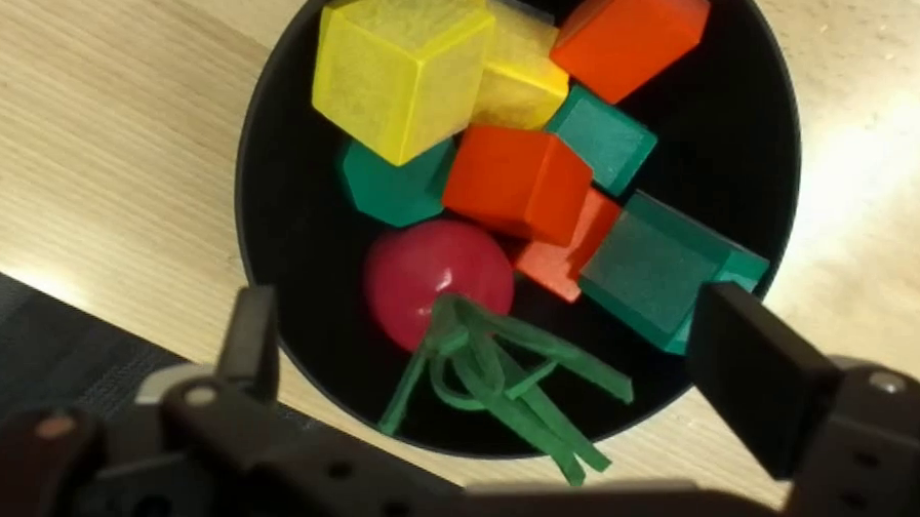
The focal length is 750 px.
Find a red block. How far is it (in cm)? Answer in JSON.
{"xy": [516, 180], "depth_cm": 22.8}
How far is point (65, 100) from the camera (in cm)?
28.8
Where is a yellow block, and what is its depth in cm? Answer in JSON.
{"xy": [401, 65], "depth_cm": 20.2}
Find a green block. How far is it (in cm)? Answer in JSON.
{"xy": [662, 267], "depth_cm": 23.7}
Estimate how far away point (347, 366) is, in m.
0.248
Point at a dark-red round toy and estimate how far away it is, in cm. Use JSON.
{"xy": [424, 277], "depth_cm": 25.5}
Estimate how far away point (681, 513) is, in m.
0.091
